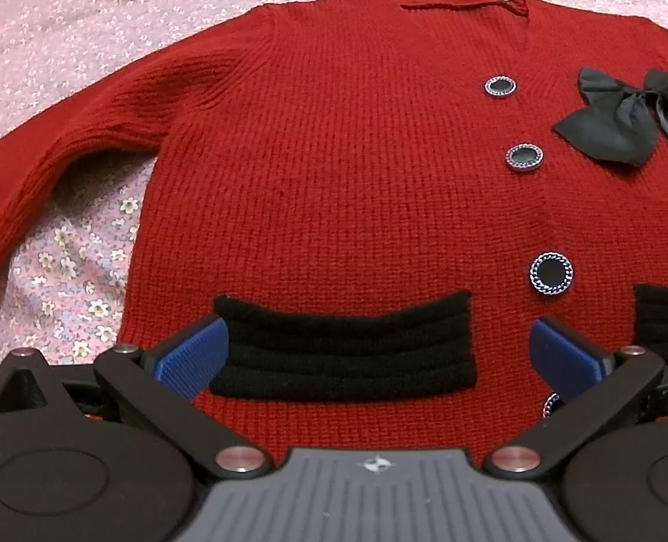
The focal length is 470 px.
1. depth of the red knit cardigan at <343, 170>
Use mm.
approx. 250 millimetres
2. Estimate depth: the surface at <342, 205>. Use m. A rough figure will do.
approx. 0.24 metres
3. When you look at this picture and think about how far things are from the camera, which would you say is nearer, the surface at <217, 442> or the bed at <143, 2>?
the surface at <217, 442>
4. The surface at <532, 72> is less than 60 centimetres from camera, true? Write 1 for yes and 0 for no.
1
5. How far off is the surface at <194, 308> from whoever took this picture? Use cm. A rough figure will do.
approx. 22 centimetres
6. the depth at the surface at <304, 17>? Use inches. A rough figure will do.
approx. 14 inches
